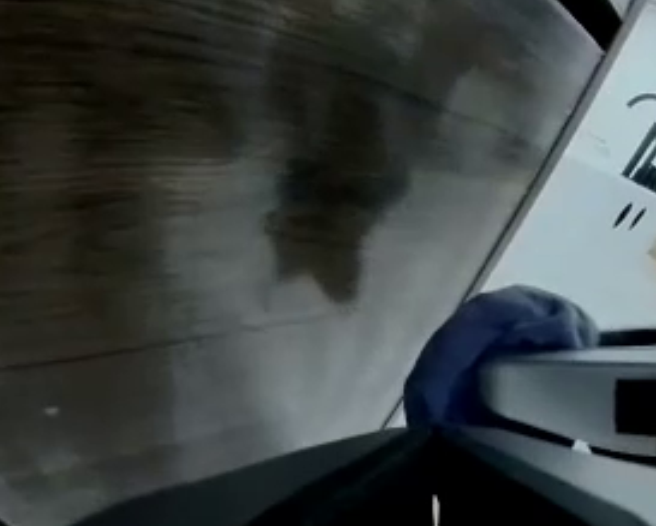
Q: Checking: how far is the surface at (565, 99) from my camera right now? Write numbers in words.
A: eighteen centimetres
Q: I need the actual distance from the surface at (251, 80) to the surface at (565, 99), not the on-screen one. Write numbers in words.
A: nineteen centimetres
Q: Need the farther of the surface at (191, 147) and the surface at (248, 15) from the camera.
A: the surface at (191, 147)
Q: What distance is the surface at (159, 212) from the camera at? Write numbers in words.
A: thirteen centimetres
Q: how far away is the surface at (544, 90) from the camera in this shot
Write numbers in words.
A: seventeen centimetres
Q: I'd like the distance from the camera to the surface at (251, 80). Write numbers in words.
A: eleven centimetres
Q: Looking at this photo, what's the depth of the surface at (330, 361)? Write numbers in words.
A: twenty-five centimetres
